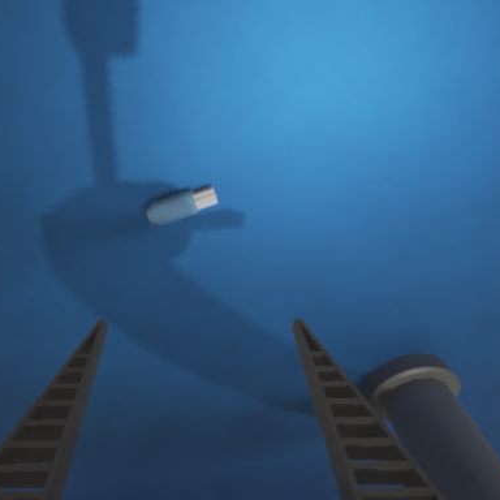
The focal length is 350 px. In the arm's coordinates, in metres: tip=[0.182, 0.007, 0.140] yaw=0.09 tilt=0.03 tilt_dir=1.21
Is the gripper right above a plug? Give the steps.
Plug: at (181, 206)
Where the gripper would land: (196, 212)
Offset right in the picture ≈ -0.011 m
Offset up in the picture ≈ 0.006 m
Picture right, in the arm's axes = (cos(yaw), sin(yaw)) = (cos(0.09), sin(0.09)) = (0.996, 0.090)
Picture up, in the arm's axes = (-sin(yaw), cos(yaw)) = (-0.090, 0.996)
Move = offset right × picture right + offset up × picture up = -0.011 × (0.996, 0.090) + 0.006 × (-0.090, 0.996) = (-0.011, 0.005) m
Goal = tip + move = (0.182, 0.007) + (-0.011, 0.005) = (0.171, 0.012) m
Length of the move = √((-0.011)² + 0.005²) = 0.012 m
Lined up (within 0.02 m)? 0.012 < 0.02, so yes
